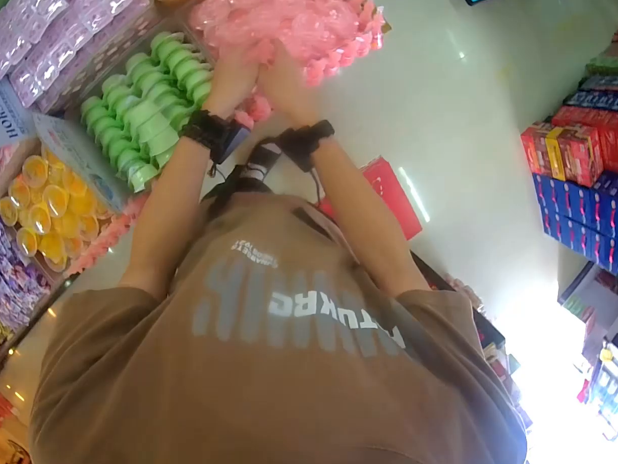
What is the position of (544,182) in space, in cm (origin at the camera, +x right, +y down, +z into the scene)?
(163.6, -33.0, 166.0)

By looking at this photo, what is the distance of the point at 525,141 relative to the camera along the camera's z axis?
156.2cm

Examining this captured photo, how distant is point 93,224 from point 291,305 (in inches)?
21.19

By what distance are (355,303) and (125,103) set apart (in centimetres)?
55.2

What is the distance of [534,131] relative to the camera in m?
1.550

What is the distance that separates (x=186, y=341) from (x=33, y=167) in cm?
59.2

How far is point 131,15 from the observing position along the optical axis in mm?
359

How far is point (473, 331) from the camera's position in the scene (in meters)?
0.294

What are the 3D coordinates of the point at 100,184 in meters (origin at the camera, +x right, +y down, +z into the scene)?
(-0.377, -0.088, 0.468)

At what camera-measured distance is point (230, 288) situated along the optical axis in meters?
0.255

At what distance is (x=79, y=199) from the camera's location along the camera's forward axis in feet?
1.659

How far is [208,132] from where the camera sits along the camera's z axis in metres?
0.371

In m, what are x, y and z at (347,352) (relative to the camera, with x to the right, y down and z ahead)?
(0.030, 0.090, 0.218)

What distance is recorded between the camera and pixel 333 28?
0.496 meters

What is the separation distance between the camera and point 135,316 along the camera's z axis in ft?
0.759
